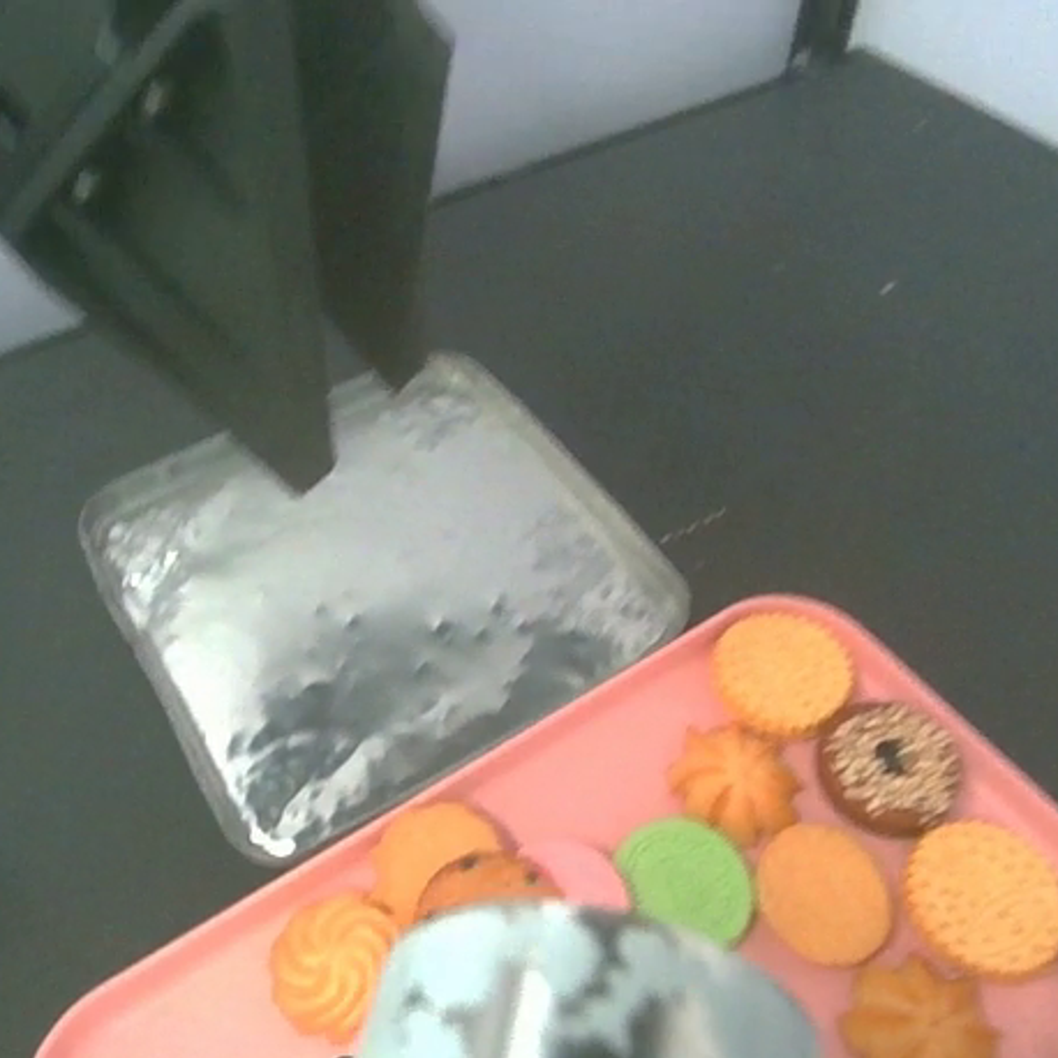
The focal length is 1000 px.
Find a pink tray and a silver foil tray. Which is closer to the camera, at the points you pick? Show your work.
Pink tray: pixel (179, 1038), depth ≈ 28.3 cm
Silver foil tray: pixel (363, 622), depth ≈ 37.6 cm
Comparison: 28.3 < 37.6
Closer: pink tray
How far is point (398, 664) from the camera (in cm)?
36.4
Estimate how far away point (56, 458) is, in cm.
43.7
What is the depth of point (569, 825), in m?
0.322
